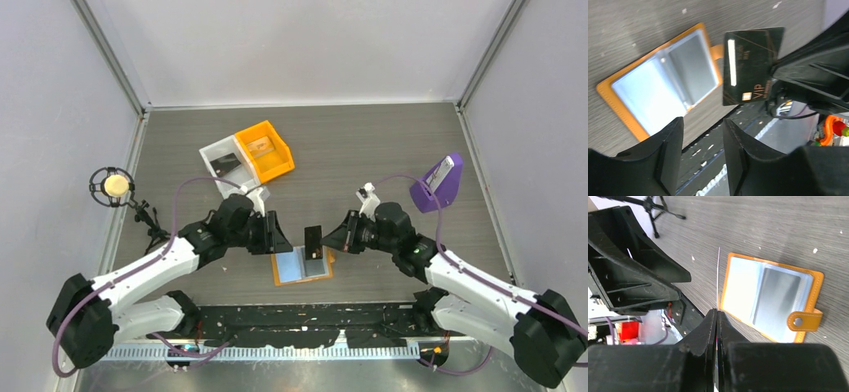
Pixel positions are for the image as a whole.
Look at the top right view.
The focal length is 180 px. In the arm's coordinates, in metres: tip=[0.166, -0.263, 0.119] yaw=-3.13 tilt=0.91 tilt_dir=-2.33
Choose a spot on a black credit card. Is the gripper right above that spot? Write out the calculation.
Black credit card: at (749, 65)
Where the gripper would land: (651, 98)
Offset right in the picture ≈ 0.051 m
Offset up in the picture ≈ 0.042 m
Picture right, in the arm's axes = (cos(yaw), sin(yaw)) = (cos(-3.13), sin(-3.13)) = (-1.000, -0.012)
Picture up, in the arm's axes = (-sin(yaw), cos(yaw)) = (0.012, -1.000)
Move = offset right * picture right + offset up * picture up = 0.051 * (-1.000, -0.012) + 0.042 * (0.012, -1.000) = (-0.050, -0.043) m
Goal = tip + move = (0.166, -0.263) + (-0.050, -0.043) = (0.116, -0.306) m
Length of the move = sqrt((-0.050)^2 + (-0.043)^2) = 0.066 m
Lined up (within 0.02 m)? 0.066 >= 0.02, so no
